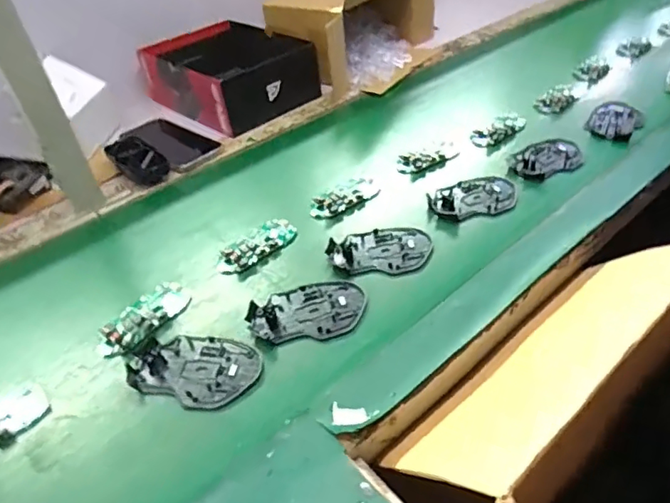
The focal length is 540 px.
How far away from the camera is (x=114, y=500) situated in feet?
1.415

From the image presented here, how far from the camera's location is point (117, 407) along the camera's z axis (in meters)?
0.491

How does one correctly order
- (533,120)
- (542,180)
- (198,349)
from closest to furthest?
1. (198,349)
2. (542,180)
3. (533,120)

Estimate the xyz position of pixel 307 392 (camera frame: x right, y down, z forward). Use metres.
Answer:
(-0.023, 0.122, 0.472)

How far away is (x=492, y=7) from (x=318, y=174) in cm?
72.2

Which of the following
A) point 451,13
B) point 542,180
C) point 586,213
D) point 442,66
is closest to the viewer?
point 586,213

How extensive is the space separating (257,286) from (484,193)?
0.991 ft

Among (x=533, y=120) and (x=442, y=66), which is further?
(x=442, y=66)

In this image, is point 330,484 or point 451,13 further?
point 451,13

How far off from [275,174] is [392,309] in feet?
1.058

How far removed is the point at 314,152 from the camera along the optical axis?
0.823 meters

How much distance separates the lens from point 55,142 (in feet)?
2.135

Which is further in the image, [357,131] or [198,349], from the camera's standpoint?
[357,131]

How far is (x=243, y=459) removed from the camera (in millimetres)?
433

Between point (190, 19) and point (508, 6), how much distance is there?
0.720 m

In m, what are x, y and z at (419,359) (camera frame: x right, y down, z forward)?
(0.077, 0.098, 0.487)

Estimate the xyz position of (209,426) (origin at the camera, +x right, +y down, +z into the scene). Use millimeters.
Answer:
(-104, 147, 464)

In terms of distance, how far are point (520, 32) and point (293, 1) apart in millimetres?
483

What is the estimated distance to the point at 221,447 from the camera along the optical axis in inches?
17.55

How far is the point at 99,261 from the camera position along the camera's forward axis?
0.670 meters

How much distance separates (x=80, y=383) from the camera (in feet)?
1.675

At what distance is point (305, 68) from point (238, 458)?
619 mm

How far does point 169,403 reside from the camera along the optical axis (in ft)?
1.589
